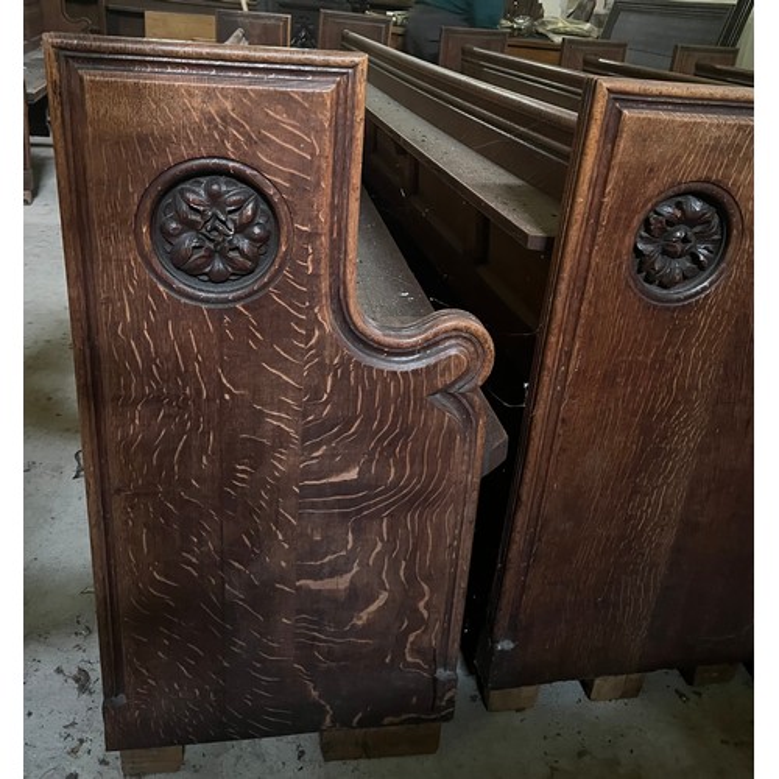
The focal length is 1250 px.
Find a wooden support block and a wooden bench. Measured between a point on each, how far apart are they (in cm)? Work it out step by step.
Wooden support block: at (380, 742), depth ~ 176.7 cm
Wooden bench: at (259, 404), depth ~ 149.5 cm
Offset across the image ~ 50.2 cm
Depth offset = 176.7 - 149.5 = 27.2 cm
Distance = sqrt(offset across the image**2 + depth offset**2) = sqrt(50.2**2 + 27.2**2) = 57.1 cm
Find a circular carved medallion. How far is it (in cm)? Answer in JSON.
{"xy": [211, 229], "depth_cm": 139.9}
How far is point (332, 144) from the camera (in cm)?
138.6
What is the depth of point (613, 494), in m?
1.673
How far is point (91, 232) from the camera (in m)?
1.392
